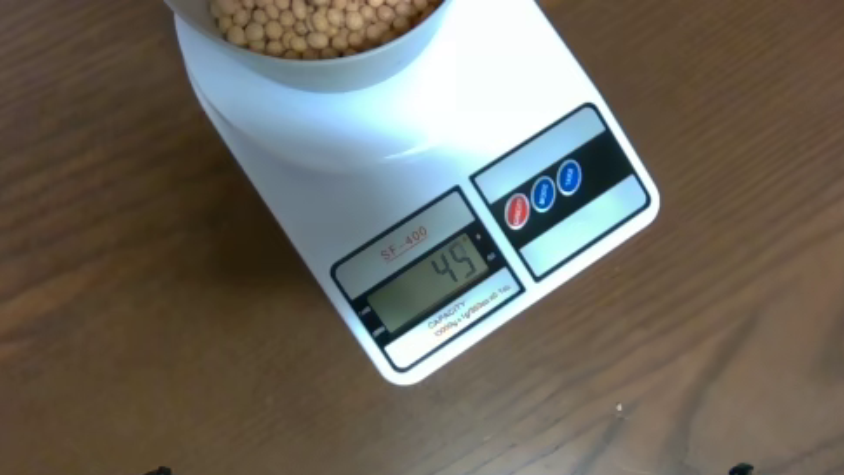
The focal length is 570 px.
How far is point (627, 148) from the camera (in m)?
0.26
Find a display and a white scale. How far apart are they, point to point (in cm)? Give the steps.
Display: pixel (453, 267), depth ~ 24.8 cm
White scale: pixel (453, 183), depth ~ 24.7 cm
Gap in the image plane ~ 3.6 cm
Depth gap = 24.8 - 24.7 = 0.1 cm
Total distance = sqrt(gap in the image plane**2 + depth gap**2) = sqrt(3.6**2 + 0.1**2) = 3.6 cm
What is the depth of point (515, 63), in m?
0.25
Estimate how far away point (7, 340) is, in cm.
24.9
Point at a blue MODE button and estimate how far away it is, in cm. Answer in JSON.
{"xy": [569, 174], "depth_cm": 25.5}
